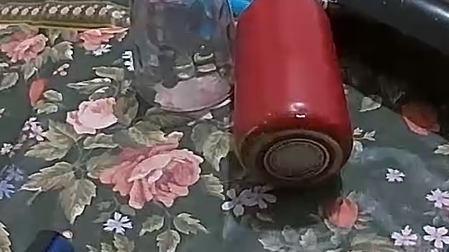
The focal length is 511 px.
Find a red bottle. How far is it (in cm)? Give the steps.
Position in the image: (289, 96)
Opposite edges: (233, 100), (342, 79)
Span in the image = √((342 - 233)² + (100 - 79)²) = 111 px
Actual span ≈ 5.9 cm
Depth = focal length · actual span / span in the image = 511 · 5.9 / 111 = 27.2 cm
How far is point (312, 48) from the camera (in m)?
0.280
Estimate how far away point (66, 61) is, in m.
0.373
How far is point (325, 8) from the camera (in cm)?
33.4
